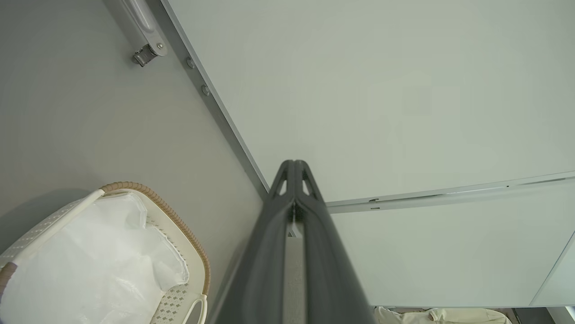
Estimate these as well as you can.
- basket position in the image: (179,225)
